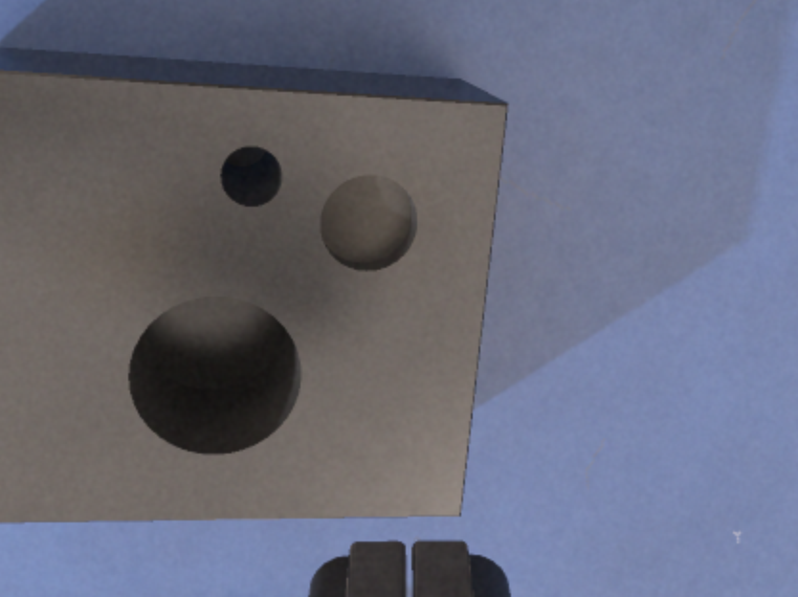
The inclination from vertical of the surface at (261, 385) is 1 deg.
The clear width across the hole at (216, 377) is 33 mm.
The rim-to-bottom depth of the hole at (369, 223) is 6 mm.
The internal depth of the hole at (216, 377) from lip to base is 33 mm.
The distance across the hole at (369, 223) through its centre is 18 mm.
